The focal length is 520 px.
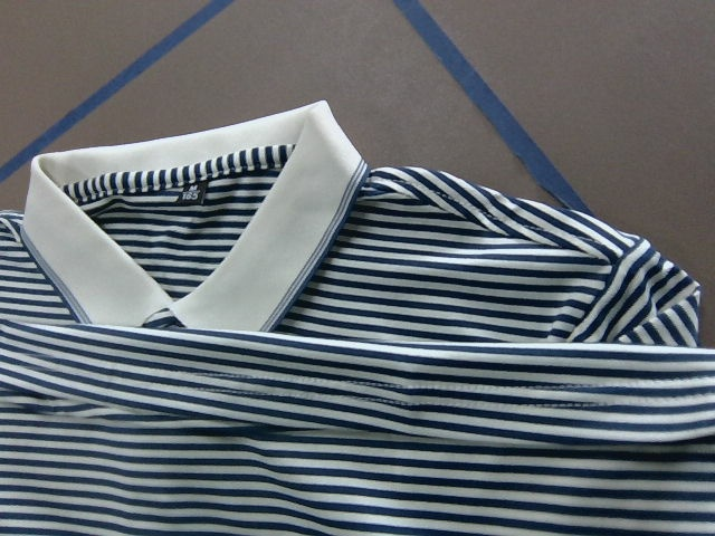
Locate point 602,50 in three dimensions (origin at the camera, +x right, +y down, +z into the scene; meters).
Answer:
(0.108, -0.096, 0.229)

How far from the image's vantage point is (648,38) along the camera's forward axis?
0.224 metres

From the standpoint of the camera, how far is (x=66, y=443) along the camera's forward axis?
0.834ft

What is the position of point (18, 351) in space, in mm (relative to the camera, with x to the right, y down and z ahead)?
(-175, 44, 265)

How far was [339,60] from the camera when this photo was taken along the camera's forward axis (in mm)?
264

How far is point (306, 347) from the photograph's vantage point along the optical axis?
0.223 m

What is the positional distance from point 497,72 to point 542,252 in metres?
0.089

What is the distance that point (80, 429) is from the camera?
25.2 cm

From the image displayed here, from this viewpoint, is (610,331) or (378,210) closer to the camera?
(610,331)

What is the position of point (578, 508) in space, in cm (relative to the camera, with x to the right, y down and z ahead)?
(8.2, 9.0, 19.2)

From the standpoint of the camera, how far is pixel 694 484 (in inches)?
7.25

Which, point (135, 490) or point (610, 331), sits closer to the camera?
point (610, 331)

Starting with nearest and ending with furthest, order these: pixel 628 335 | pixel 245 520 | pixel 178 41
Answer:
1. pixel 628 335
2. pixel 245 520
3. pixel 178 41

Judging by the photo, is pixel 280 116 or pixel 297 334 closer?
pixel 297 334

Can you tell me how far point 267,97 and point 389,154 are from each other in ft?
0.250

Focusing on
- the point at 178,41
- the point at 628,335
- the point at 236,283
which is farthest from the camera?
the point at 178,41

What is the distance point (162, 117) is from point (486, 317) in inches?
8.07

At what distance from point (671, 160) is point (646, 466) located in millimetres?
121

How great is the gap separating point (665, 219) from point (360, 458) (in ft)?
0.520

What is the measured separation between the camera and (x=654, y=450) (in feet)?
0.622

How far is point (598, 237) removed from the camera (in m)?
0.208

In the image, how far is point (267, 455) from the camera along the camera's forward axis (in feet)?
0.741
